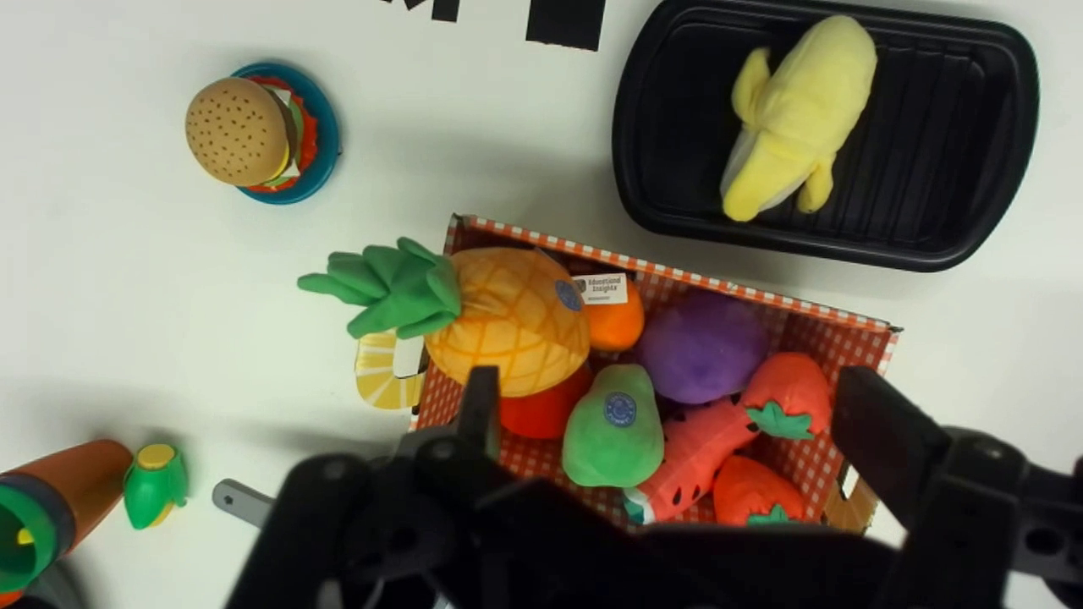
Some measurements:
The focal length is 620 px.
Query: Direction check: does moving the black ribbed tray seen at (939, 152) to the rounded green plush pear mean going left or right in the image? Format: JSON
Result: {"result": "left"}
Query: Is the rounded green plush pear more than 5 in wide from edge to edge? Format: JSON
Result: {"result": false}
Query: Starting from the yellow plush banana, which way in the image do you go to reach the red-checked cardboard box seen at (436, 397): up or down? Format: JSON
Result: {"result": "down"}
